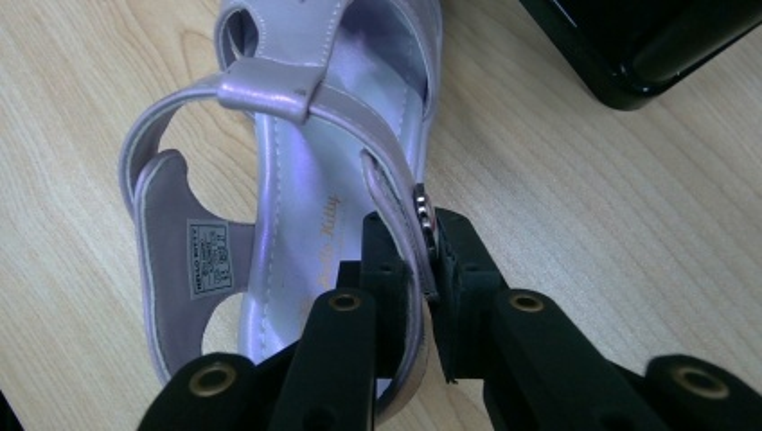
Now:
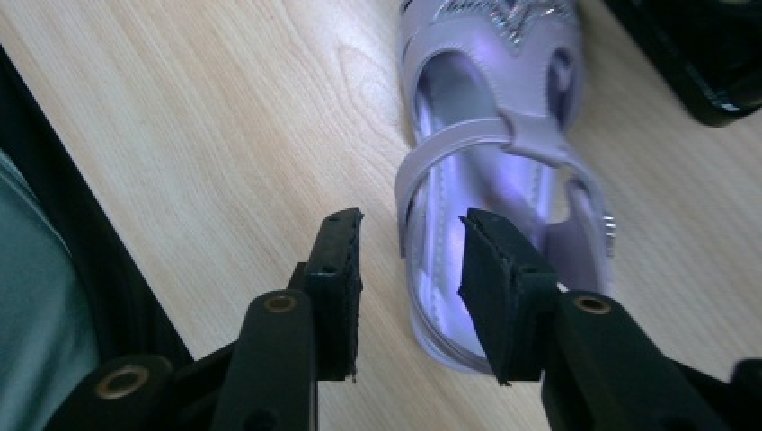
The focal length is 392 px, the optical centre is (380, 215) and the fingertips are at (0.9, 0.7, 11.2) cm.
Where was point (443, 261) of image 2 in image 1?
[275, 279]
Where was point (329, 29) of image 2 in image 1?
[171, 11]
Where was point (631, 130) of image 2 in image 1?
[526, 116]
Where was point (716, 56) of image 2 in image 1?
[615, 24]
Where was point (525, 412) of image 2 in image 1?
out of view
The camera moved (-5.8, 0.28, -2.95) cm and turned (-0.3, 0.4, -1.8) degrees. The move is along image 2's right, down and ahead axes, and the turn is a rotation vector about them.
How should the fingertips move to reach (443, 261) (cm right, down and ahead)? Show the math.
In image 1: (275, 279)
Lens distortion: small
With the camera's turn undone = (275, 279) rotated by (0.3, -0.4, 1.8) degrees = (270, 274)
Shift in x = 270 - 443 = -173 px
Pixels from centre = 270 - 380 = -110 px
Depth = (focal length × move right - pixels from centre × move ahead) / shift = (392 × (-5.8) - (-110) × (-2.95)) / (-173) = (-2273.6 - 324.5) / (-173) = -2598.1 / (-173) = 15.0 cm
Right of the camera = (x - centre x) × depth / focal length = (443 - 380) × 15.0 / 392 = 2.4 cm
Down from the camera = (y - centre y) × depth / focal length = (261 - 215) × 15.0 / 392 = 1.8 cm
From the fingertips = (right, down, depth) - fingertips = (2.4, 1.8, 15.0) - (0.9, 0.7, 11.2) = (1.5, 1.1, 3.8) cm
Is that point where the fingertips would close? no
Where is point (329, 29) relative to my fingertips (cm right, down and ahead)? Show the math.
In image 1: (171, 11)
Lens distortion: small
With the camera's turn undone = (171, 11) rotated by (0.3, -0.4, 1.8) degrees = (173, 1)
Shift in x = 173 - 329 = -156 px
Pixels from centre = 173 - 380 = -207 px
Depth = (focal length × move right - pixels from centre × move ahead) / shift = (392 × (-5.8) - (-207) × (-2.95)) / (-156) = (-2273.6 - 610.65) / (-156) = -2884.25 / (-156) = 18.5 cm
Right of the camera = (x - centre x) × depth / focal length = (329 - 380) × 18.5 / 392 = -2.4 cm
Down from the camera = (y - centre y) × depth / focal length = (29 - 215) × 18.5 / 392 = -8.8 cm
From the fingertips = (right, down, depth) - fingertips = (-2.4, -8.8, 18.5) - (0.9, 0.7, 11.2) = (-3.3, -9.5, 7.3) cm
Is that point where the fingertips would close? no
